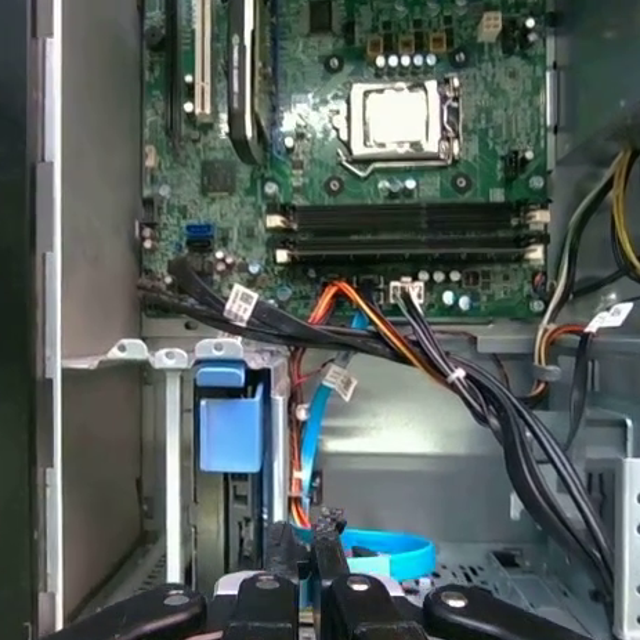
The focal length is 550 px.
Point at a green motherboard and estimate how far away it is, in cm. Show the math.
Position in the image: (397, 120)
Edges: (145, 152), (547, 155)
Size in pixels = sqrt((547 - 145)**2 + (155 - 152)**2) = 402 px
Actual size ~ 24.2 cm
Distance = focal length * actual size / size in pixels = 550 * 24.2 / 402 = 33.1 cm
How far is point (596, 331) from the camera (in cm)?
25.8
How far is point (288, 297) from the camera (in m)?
0.330
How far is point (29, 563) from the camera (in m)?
0.187
